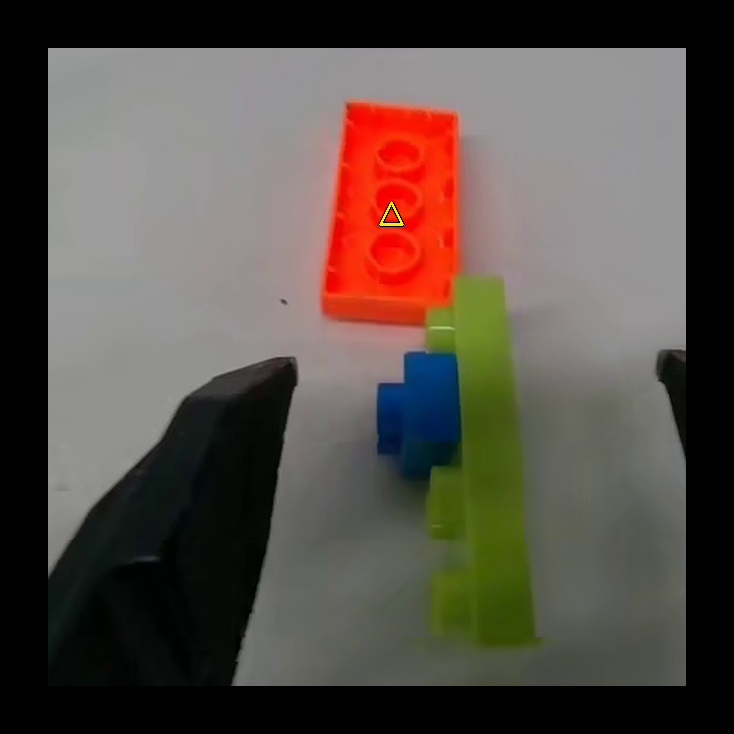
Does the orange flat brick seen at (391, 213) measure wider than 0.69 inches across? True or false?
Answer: True
